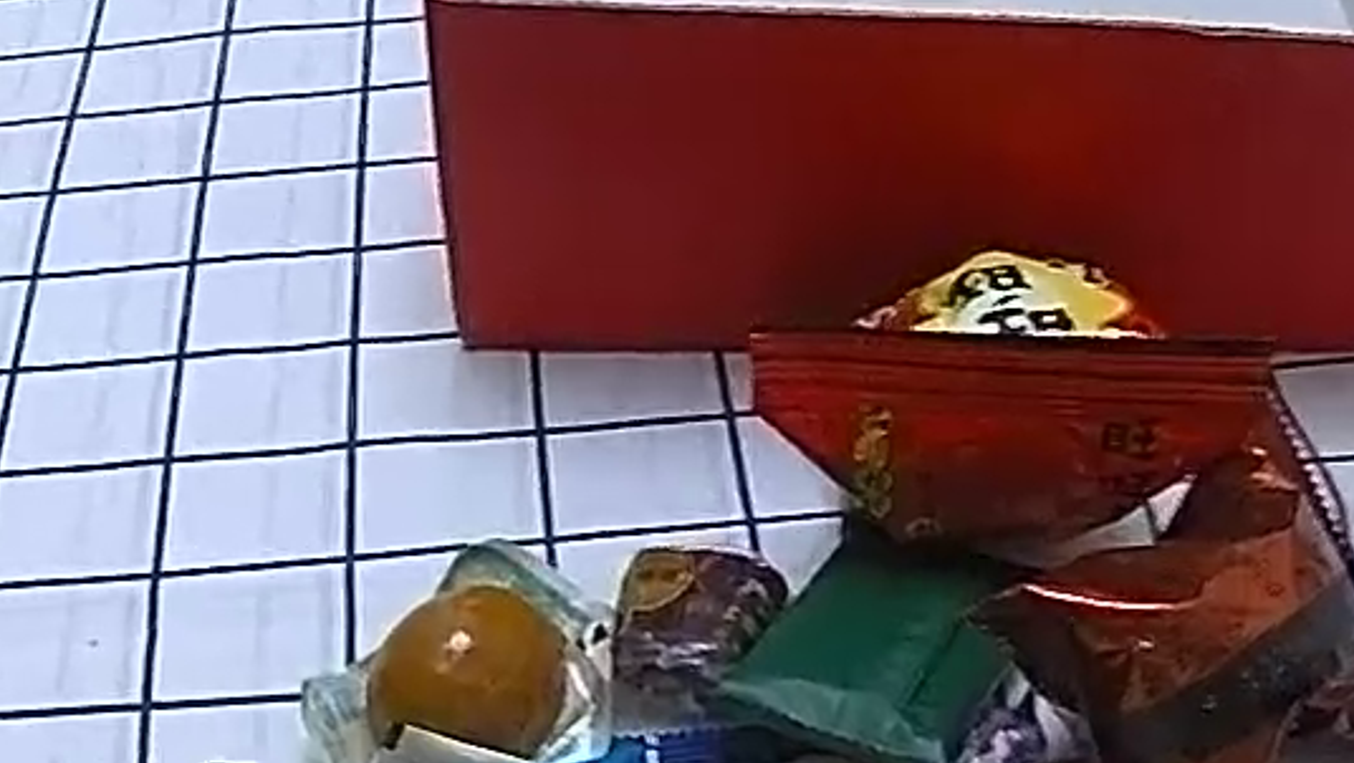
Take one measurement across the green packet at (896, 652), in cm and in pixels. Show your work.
Real size ≈ 4.8 cm
Opposite edges: (788, 607), (993, 693)
Size in the image = √((993 - 788)² + (693 - 607)²) = 222 px
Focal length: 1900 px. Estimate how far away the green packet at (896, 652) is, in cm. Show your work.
Depth = focal length × real size / size in the image = 1900 × 4.8 / 222 = 41.1 cm
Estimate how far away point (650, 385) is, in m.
0.484
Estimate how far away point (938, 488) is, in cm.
40.9
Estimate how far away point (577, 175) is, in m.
0.450
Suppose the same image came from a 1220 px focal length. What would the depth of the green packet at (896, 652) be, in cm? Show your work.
Depth = focal length × real size / size in the image = 1220 × 4.8 / 222 = 26.4 cm
